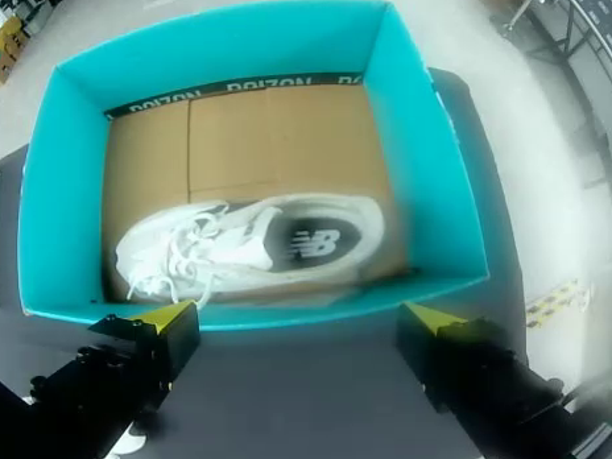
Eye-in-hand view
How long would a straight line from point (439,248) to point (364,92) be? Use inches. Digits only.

9.5

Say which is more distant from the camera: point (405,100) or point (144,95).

point (144,95)

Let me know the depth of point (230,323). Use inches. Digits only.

6.5

